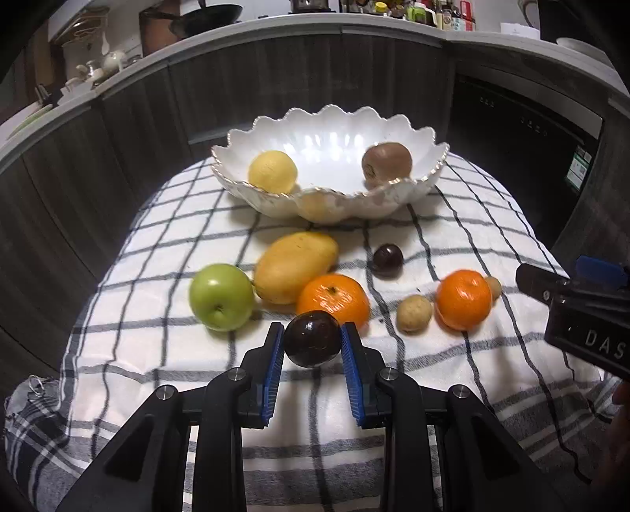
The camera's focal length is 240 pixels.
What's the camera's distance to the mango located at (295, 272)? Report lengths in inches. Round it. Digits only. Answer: 7
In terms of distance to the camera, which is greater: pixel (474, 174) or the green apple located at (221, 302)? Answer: pixel (474, 174)
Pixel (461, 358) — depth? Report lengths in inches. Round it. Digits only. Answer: 6
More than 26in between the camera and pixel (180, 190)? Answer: No
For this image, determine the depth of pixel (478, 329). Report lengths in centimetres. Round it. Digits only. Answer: 16
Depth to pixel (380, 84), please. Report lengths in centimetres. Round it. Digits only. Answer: 63
